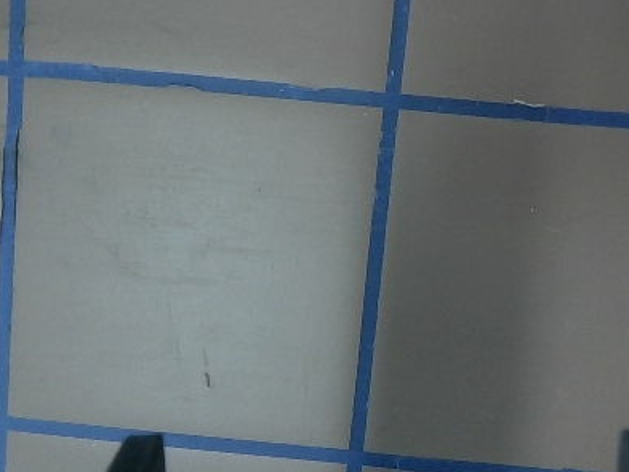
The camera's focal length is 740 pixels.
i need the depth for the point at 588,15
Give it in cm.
44.7 centimetres
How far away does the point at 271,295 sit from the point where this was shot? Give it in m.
0.490 metres
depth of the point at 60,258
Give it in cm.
49.3 centimetres
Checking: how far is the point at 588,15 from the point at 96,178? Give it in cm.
32.8 centimetres
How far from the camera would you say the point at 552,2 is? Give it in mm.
447 millimetres
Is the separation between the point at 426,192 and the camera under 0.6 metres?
yes
